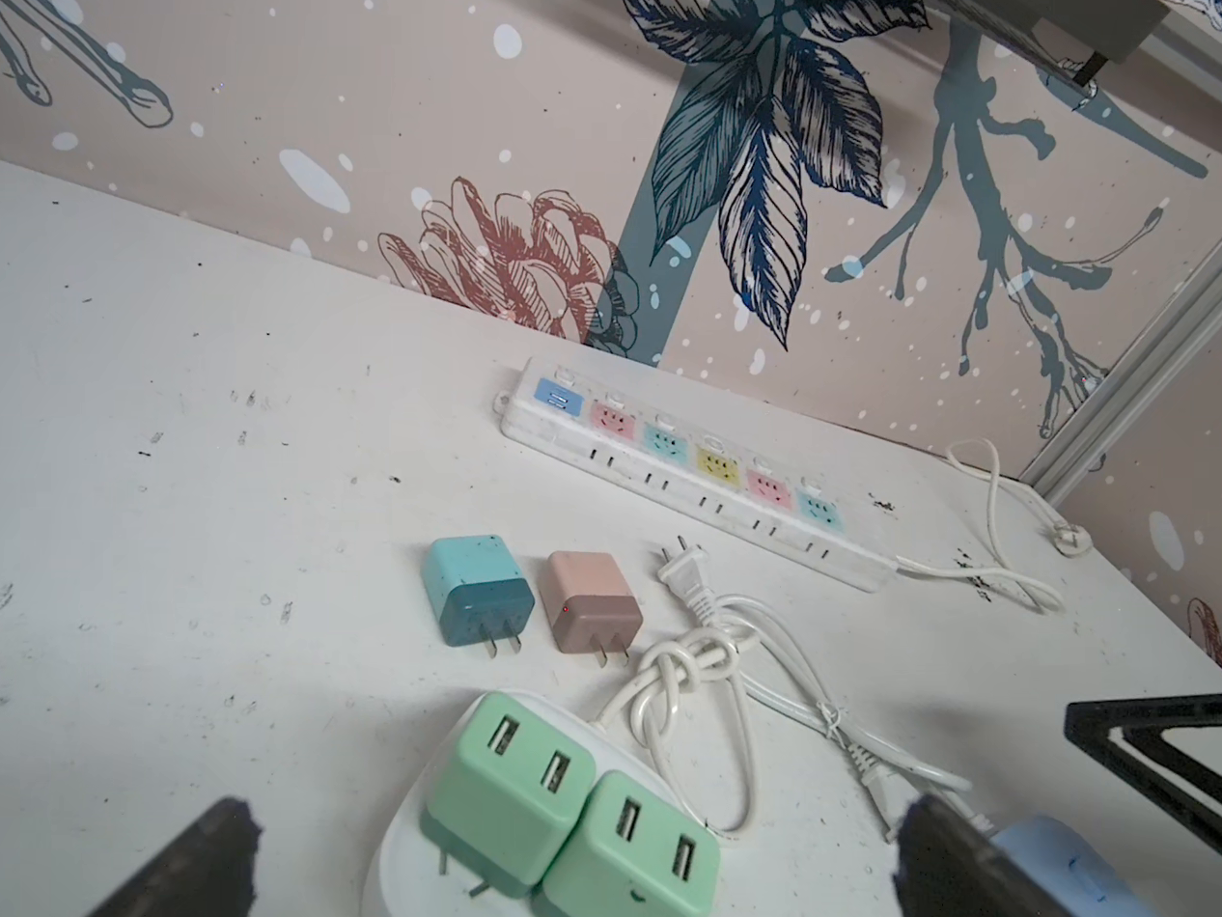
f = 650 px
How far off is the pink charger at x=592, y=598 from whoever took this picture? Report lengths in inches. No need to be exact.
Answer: Close to 13 inches.
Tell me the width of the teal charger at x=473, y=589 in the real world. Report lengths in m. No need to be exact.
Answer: Around 0.05 metres across.
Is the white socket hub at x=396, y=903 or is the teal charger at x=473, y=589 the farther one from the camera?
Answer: The teal charger is more distant.
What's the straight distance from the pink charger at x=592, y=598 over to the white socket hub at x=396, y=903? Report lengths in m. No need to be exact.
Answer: roughly 0.16 metres
